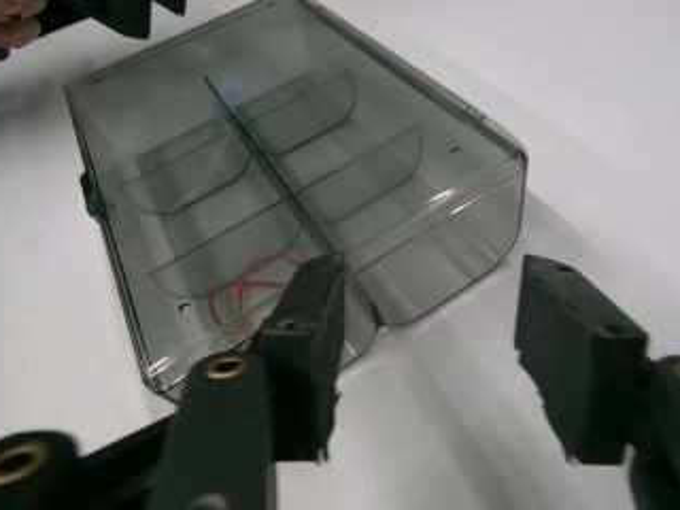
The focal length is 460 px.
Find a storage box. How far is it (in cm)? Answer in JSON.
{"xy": [279, 149], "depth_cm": 23.3}
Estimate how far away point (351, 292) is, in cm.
13.2
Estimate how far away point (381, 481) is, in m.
0.137
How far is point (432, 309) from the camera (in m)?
0.169
